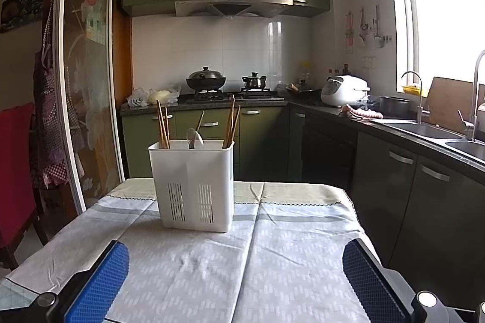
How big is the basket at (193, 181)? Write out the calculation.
Real size ≈ 14.0 cm
Opposite edges: (154, 186), (233, 186)
Apparent size = 233 - 154 = 79 px
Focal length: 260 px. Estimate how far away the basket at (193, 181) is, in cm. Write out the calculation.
Depth = focal length · real size / apparent size = 260 · 14.0 / 79 = 46.1 cm
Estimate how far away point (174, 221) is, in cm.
47.8
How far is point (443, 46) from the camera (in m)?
1.067
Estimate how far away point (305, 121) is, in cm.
168.2
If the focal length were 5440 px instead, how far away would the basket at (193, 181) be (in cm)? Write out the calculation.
Depth = focal length · real size / apparent size = 5440 · 14.0 / 79 = 964.1 cm
